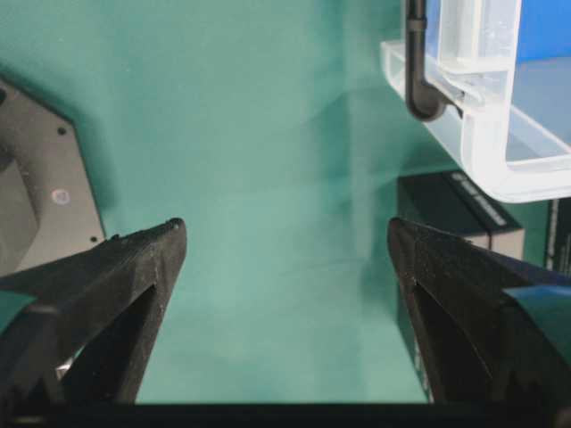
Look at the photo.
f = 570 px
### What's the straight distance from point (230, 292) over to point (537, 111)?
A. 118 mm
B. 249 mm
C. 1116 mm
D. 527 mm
B

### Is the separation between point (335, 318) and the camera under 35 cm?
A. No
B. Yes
A

